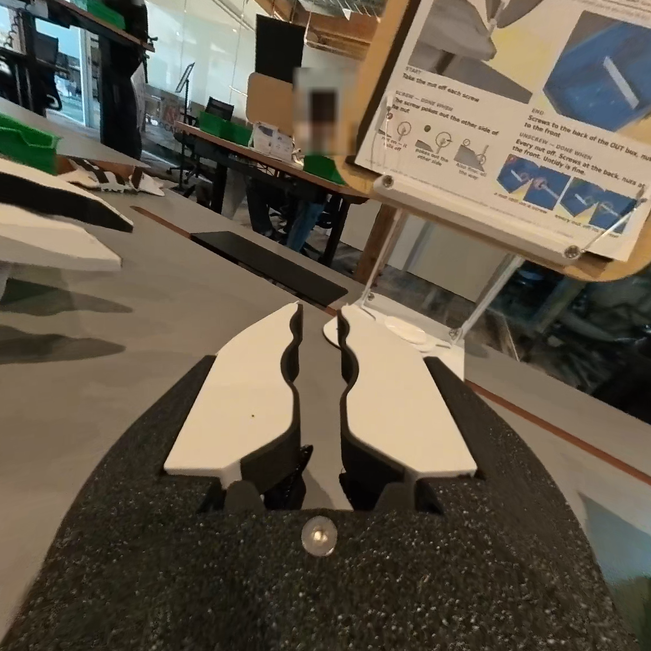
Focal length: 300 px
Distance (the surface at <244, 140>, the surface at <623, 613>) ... 7.8ft
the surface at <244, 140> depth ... 6.5ft
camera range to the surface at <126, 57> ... 8.3ft
